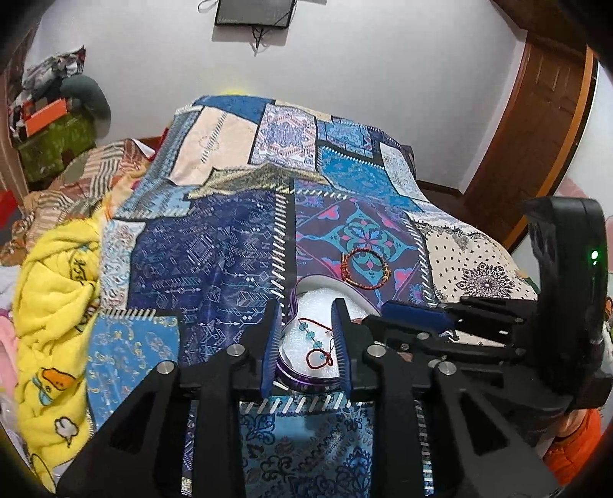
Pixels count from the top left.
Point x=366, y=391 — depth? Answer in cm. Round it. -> 6 cm
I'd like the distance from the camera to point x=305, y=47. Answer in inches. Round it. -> 39 in
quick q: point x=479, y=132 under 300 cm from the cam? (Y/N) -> Y
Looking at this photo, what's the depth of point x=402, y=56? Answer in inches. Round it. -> 41 in
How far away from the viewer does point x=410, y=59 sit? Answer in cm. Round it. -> 106 cm
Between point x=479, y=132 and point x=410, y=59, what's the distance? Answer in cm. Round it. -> 100 cm
